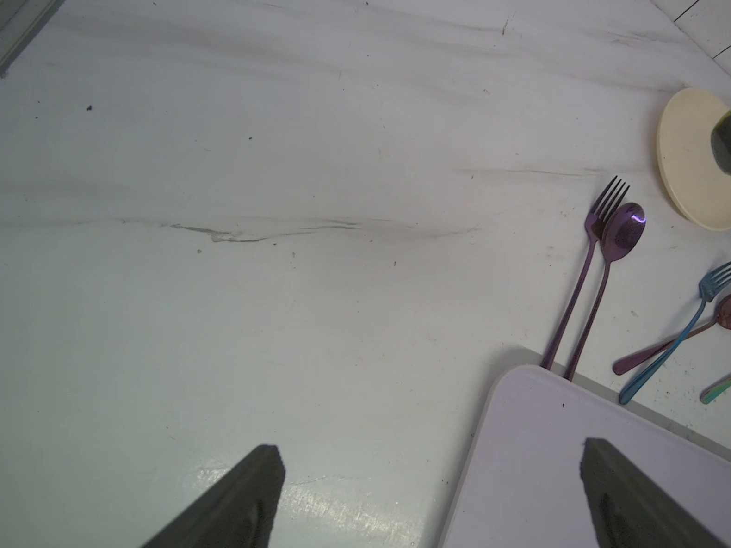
Q1. Toward which side edge of the image should the blue metal fork at (716,280) be moved to line up with the gripper?
A1. left

Q2. Relative to the slim purple metal fork at (609,201), where is the purple metal spoon at (624,228) along the camera's left/right, up/down and forward/back axes? Give it in metres. Use signs: + is left and down and forward.
A2. (-0.004, 0.027, -0.017)

Q3. Would a 0.49 m forward shift leave the gripper's fingertips short of the blue metal fork at (716,280)? Write 1 for yes and 0 for no.
A3. 0

